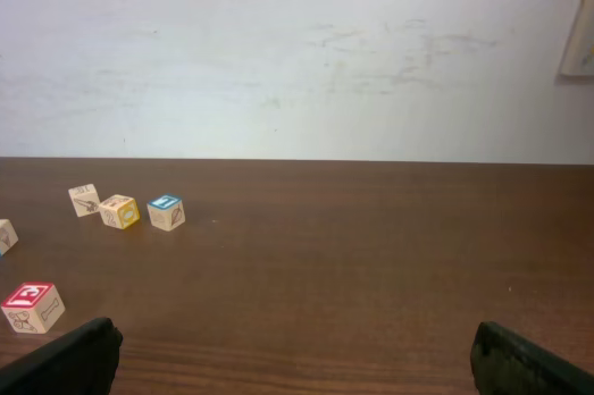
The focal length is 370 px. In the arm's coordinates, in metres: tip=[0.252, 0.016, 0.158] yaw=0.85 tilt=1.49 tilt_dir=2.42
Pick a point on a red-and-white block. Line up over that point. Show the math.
Red-and-white block: pixel (32, 307)
Spot straight below the gripper: below the image
Error right in the image ≈ -0.219 m
Error up in the image ≈ 0.152 m
Image right, in the arm's axes = (cos(yaw), sin(yaw)) = (cos(0.85), sin(0.85)) = (0.660, 0.751)
Image up, in the arm's axes = (-sin(yaw), cos(yaw)) = (-0.751, 0.660)
Move = error right × image right + error up × image up = -0.219 × (0.660, 0.751) + 0.152 × (-0.751, 0.660) = (-0.259, -0.064) m
Target = tip + move = (0.252, 0.016) + (-0.259, -0.064) = (-0.007, -0.048) m
Length of the move = √((-0.259)² + (-0.064)²) = 0.267 m
Lined up before moving (within 0.02 m)? 0.267 ≥ 0.02, so no
